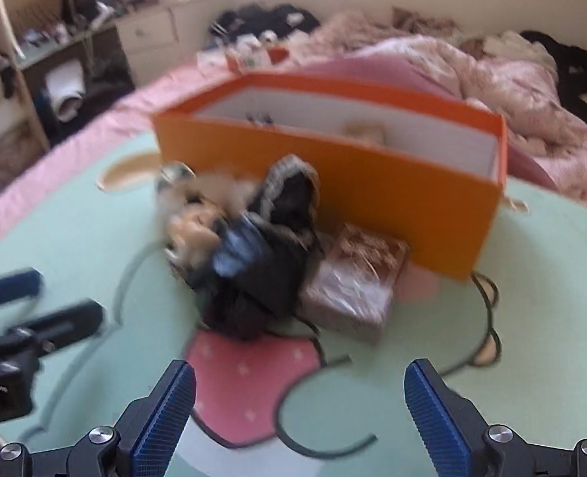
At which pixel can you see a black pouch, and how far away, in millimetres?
(255,258), 149 millimeters
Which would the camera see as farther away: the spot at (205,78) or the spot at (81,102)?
The spot at (81,102).
